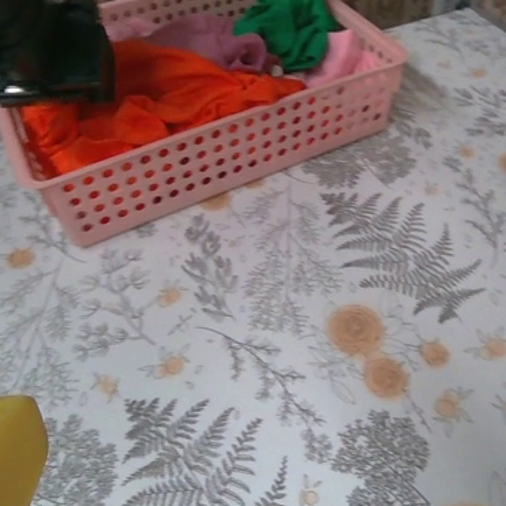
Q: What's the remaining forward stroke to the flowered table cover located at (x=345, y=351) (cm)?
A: 22.7 cm.
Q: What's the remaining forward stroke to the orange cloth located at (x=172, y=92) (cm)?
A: 35.6 cm.
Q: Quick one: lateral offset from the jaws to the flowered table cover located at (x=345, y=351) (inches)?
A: 1.2 in right.
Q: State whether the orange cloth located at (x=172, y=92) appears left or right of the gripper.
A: From what I can see, left.
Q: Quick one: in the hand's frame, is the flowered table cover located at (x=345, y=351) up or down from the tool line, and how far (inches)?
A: You'd move 6.7 in down.
